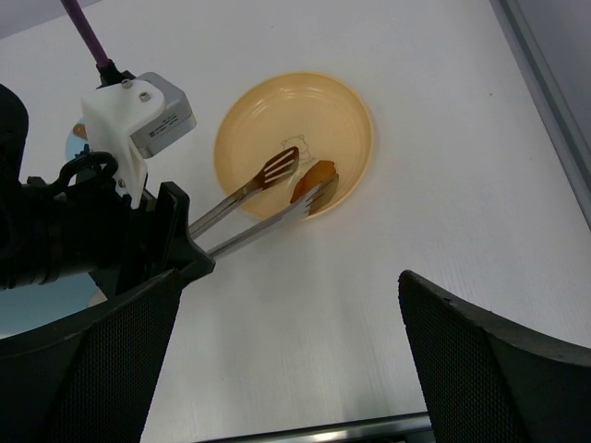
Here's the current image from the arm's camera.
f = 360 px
**Question:** What is the Euclidean distance between the white table @ (443, 138) and the spot at pixel (343, 209)?
**Answer:** roughly 14.1 centimetres

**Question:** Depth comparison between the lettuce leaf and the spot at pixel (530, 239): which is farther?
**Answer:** No lettuce leaf in view, so I can't say.

**Question:** What is the true 3D distance from the yellow plate @ (268, 111) to the spot at pixel (451, 395)?
**Answer:** roughly 43.2 centimetres

**Question:** Between the spot at pixel (524, 211) and the spot at pixel (139, 67), which is at greater depth?
**Answer:** the spot at pixel (139, 67)

